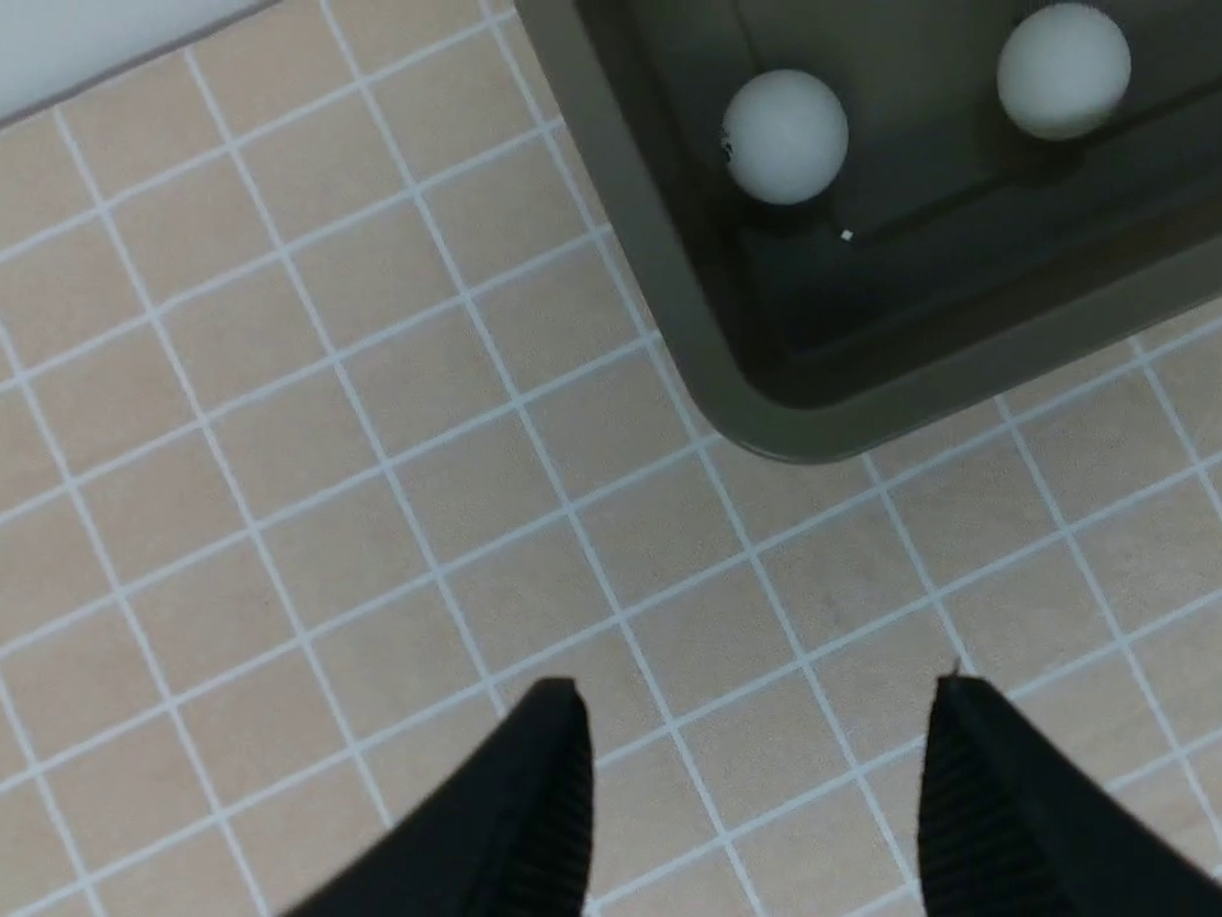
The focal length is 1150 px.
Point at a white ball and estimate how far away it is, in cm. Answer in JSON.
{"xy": [786, 138], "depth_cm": 35.0}
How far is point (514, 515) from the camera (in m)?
0.380
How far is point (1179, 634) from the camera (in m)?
0.375
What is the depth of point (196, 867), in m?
0.374
